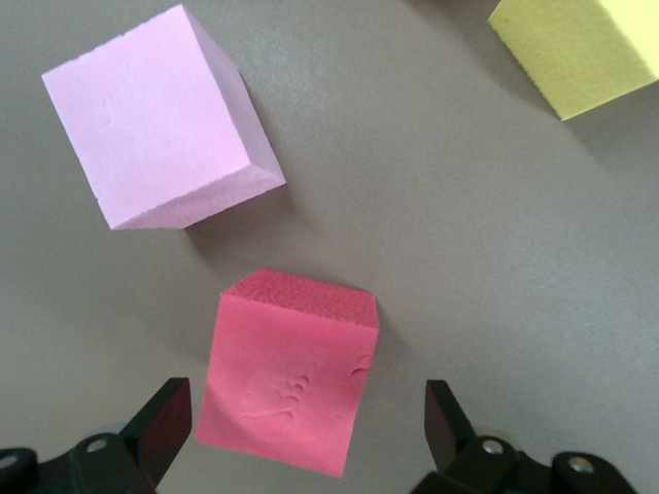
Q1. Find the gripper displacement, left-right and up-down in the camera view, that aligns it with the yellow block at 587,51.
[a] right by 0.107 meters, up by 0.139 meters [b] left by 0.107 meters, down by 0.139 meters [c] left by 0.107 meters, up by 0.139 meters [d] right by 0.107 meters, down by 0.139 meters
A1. a

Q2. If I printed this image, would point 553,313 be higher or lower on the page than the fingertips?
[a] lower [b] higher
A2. b

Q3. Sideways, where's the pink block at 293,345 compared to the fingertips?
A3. Left by 0.004 meters

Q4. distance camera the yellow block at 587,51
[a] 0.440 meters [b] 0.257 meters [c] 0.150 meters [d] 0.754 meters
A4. c

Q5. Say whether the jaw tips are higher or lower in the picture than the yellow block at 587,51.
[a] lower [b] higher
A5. a

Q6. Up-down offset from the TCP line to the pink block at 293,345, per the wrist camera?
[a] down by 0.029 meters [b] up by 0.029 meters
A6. b

